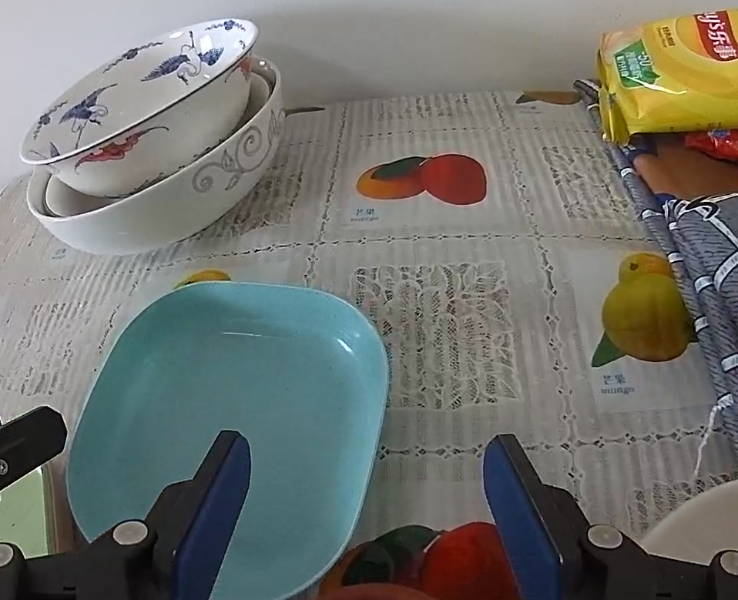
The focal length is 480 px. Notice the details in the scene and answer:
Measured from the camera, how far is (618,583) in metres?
0.06

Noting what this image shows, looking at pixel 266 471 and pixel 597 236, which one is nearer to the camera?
pixel 266 471

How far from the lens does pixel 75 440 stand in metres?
0.18

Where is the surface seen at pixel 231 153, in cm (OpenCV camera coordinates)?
(-7.4, -8.0, 24.2)

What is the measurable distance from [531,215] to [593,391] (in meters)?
0.12

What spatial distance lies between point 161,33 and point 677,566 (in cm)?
45.6

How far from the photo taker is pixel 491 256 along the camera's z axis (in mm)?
249

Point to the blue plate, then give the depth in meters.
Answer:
(273, 413), 0.209 meters

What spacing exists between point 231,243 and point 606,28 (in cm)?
35.0

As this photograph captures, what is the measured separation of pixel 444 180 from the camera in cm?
29.6

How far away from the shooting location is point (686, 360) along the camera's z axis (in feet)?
0.65

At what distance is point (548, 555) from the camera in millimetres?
70

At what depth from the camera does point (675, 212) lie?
0.21m

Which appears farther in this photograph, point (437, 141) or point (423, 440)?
point (437, 141)

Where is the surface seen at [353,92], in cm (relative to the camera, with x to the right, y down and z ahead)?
(-1.3, -18.0, 38.5)

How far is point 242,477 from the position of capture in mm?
103

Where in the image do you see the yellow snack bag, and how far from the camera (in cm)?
(710, 75), 22.1 cm

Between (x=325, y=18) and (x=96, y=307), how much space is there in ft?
0.91
